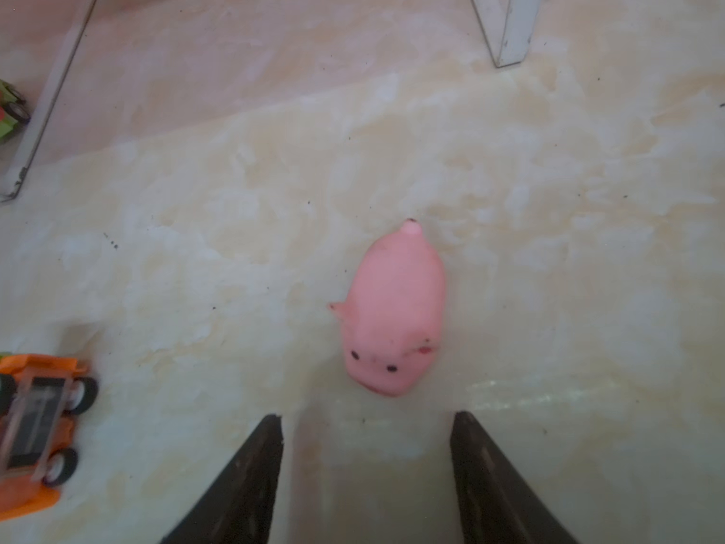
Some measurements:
How much distance separates the camera from the pink pig at x=391, y=311, in meters? Just the number.

0.093

how to center the jaws on the pink pig at x=391, y=311? left or right, up or down, how much
(Unit: meters)

right: 0.009 / up: 0.030

